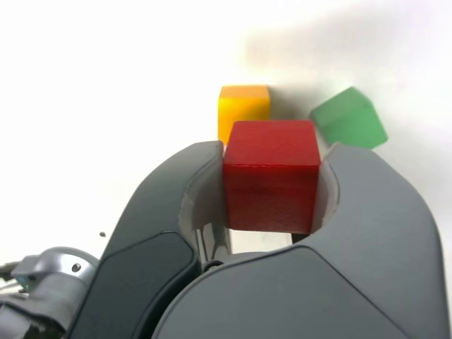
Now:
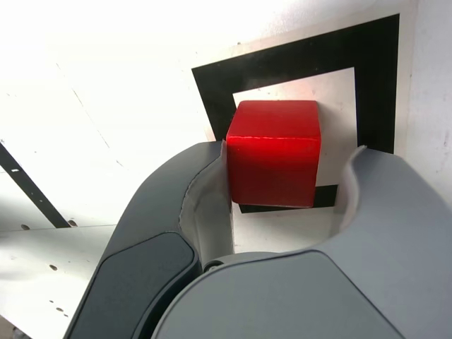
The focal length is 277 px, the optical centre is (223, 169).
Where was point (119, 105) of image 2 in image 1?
[248, 243]
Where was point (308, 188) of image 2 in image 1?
moved
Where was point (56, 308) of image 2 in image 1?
out of view
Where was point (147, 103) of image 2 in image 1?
[264, 243]
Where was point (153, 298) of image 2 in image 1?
on the gripper
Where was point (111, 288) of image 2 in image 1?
on the gripper
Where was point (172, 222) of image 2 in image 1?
on the gripper
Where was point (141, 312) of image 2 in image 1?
on the gripper
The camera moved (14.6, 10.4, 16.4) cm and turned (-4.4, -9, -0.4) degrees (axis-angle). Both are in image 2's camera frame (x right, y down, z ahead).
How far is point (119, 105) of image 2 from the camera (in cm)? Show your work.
Same point in image 1: (248, 243)
Lens distortion: small
Without the rotation = (248, 243) rotated by (4.4, 9, 0.4) degrees = (292, 223)
Parallax in x = 292 - 119 = 173 px
Pixels from centre = 292 - 223 = 69 px
Depth = (focal length * move right - pixels from centre * move ahead) / parallax = (277 * 14.6 - 69 * 16.4) / 173 = (4044.2 - 1131.6) / 173 = 2912.6 / 173 = 16.8 cm
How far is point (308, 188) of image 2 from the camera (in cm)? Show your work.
Same point in image 1: it moved, so can't triangulate
Estimated depth ~ 12.3 cm
